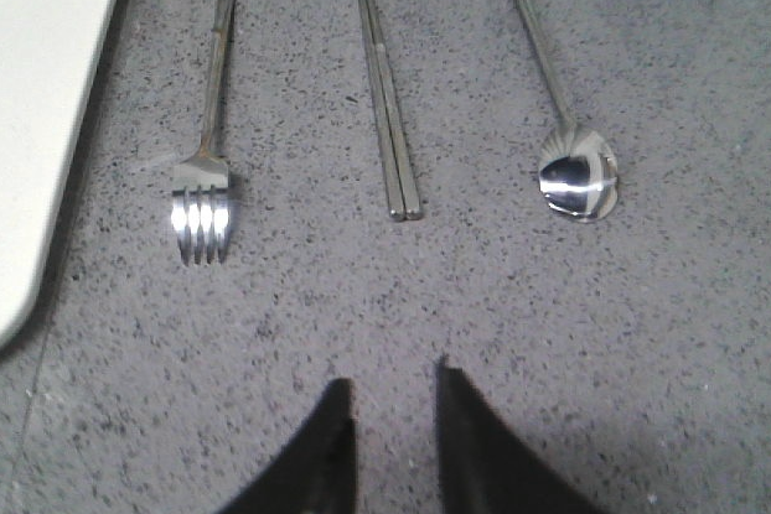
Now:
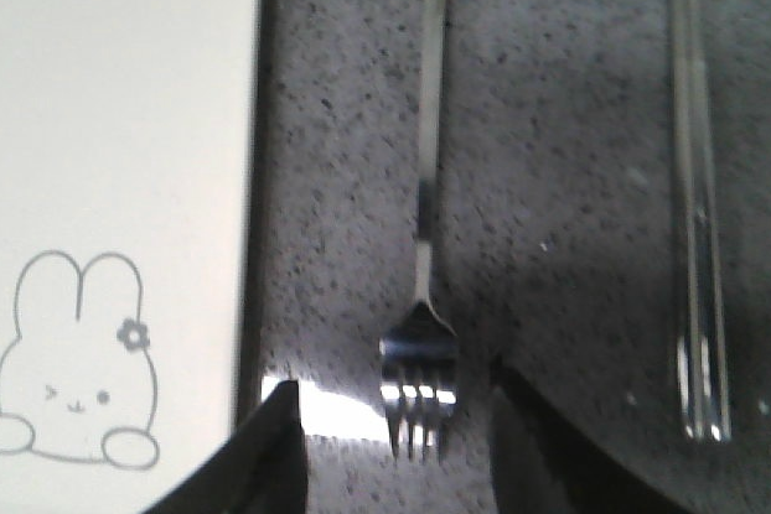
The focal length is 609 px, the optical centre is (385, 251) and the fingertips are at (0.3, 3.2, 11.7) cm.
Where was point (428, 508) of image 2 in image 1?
[210, 295]
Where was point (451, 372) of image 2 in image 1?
[225, 196]
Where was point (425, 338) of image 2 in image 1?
[205, 168]
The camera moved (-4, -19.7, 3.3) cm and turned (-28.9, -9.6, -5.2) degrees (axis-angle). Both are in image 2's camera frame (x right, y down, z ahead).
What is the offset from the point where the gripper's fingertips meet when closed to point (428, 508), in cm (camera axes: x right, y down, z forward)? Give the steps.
Same point in image 1: (210, 295)
Lens distortion: small
Corrected for the turn = (210, 295) rotated by (28.9, 9.6, 5.2) degrees = (318, -39)
Shift in y = -39 - 508 = -547 px
Pixels from centre = -39 - 251 = -290 px
Depth = (focal length × move down - pixels from centre × move ahead) / shift = (609 × (-19.7) - (-290) × 3.3) / (-547) = (-11997.3 - (-957)) / (-547) = -11040.3 / (-547) = 20.2 cm
Right of the camera = (x - centre x) × depth / focal length = (428 - 385) × 20.2 / 609 = 1.4 cm
Down from the camera = (y - centre y) × depth / focal length = (508 - 251) × 20.2 / 609 = 8.5 cm
Offset = (right, down, depth) - fingertips = (1.4, 8.5, 20.2) - (0.3, 3.2, 11.7) = (1.1, 5.3, 8.5) cm
Would closing now pinch that exact spot? no
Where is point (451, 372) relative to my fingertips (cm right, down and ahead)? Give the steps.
Same point in image 1: (225, 196)
Lens distortion: small
Corrected for the turn = (225, 196) rotated by (28.9, 9.6, 5.2) degrees = (334, -166)
Shift in y = -166 - 372 = -538 px
Pixels from centre = -166 - 251 = -417 px
Depth = (focal length × move down - pixels from centre × move ahead) / shift = (609 × (-19.7) - (-417) × 3.3) / (-538) = (-11997.3 - (-1376.1)) / (-538) = -10621.2 / (-538) = 19.7 cm
Right of the camera = (x - centre x) × depth / focal length = (451 - 385) × 19.7 / 609 = 2.1 cm
Down from the camera = (y - centre y) × depth / focal length = (372 - 251) × 19.7 / 609 = 3.9 cm
Offset = (right, down, depth) - fingertips = (2.1, 3.9, 19.7) - (0.3, 3.2, 11.7) = (1.8, 0.7, 8.0) cm
Would closing now pinch that exact spot? no
